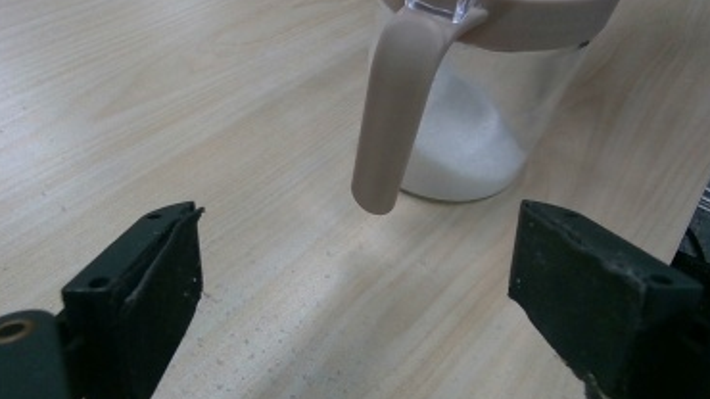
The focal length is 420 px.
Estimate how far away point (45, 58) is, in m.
0.24
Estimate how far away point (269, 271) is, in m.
0.16
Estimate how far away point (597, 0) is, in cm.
11.6
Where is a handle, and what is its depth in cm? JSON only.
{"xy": [419, 35], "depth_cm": 10.8}
